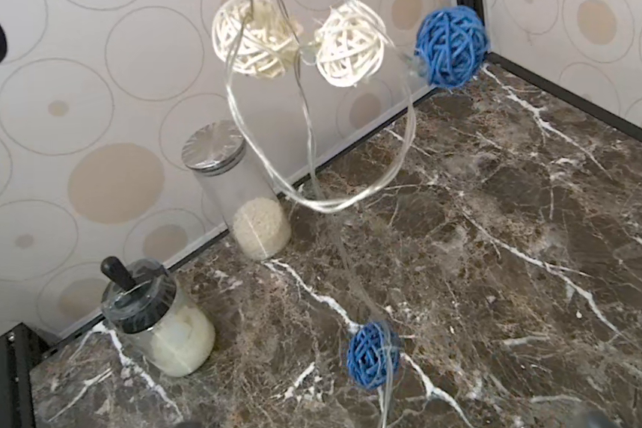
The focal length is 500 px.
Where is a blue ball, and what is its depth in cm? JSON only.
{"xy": [375, 340], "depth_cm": 48.9}
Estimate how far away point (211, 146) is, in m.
0.520
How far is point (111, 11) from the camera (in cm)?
52.3
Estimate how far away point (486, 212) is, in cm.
58.2
